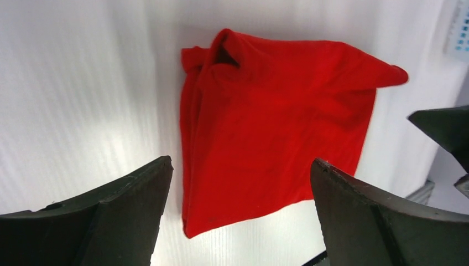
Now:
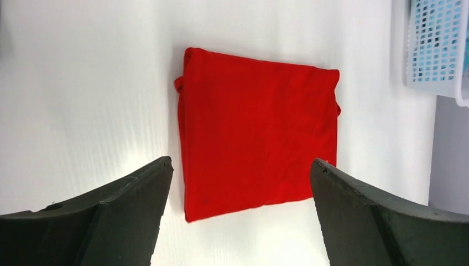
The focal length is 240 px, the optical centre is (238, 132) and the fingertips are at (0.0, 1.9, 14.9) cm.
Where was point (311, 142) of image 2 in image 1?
[338, 137]
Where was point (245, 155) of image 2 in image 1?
[259, 154]
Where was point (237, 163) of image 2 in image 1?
[249, 164]
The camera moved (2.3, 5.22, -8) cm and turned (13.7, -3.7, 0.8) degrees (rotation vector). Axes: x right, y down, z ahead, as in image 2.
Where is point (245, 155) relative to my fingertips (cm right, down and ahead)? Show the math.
Same point in image 1: (259, 154)
Lens distortion: small
With the camera's turn undone = (259, 154) rotated by (-13.7, 3.7, -0.8) degrees = (277, 214)
Shift in y = 214 - 155 = 59 px
Pixels from centre = 214 - 132 = 82 px
Depth = (focal length × move down - pixels from centre × move ahead) / shift = (240 × 5.22 - 82 × (-8)) / 59 = (1252.8 - (-656)) / 59 = 1908.8 / 59 = 32.4 cm
Right of the camera = (x - centre x) × depth / focal length = (245 - 238) × 32.4 / 240 = 0.9 cm
Down from the camera = (y - centre y) × depth / focal length = (155 - 132) × 32.4 / 240 = 3.1 cm
Offset = (right, down, depth) - fingertips = (0.9, 3.1, 32.4) - (0.0, 1.9, 14.9) = (0.9, 1.2, 17.5) cm
Between the fingers? no
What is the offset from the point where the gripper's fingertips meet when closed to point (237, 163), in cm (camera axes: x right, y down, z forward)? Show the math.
Same point in image 1: (249, 164)
Lens distortion: small
With the camera's turn undone = (249, 164) rotated by (-13.7, 3.7, -0.8) degrees = (267, 226)
Shift in y = 226 - 163 = 63 px
Pixels from centre = 226 - 132 = 94 px
Depth = (focal length × move down - pixels from centre × move ahead) / shift = (240 × 5.22 - 94 × (-8)) / 63 = (1252.8 - (-752)) / 63 = 2004.8 / 63 = 31.8 cm
Right of the camera = (x - centre x) × depth / focal length = (237 - 238) × 31.8 / 240 = -0.1 cm
Down from the camera = (y - centre y) × depth / focal length = (163 - 132) × 31.8 / 240 = 4.1 cm
Offset = (right, down, depth) - fingertips = (-0.1, 4.1, 31.8) - (0.0, 1.9, 14.9) = (-0.1, 2.2, 16.9) cm
Between the fingers? no
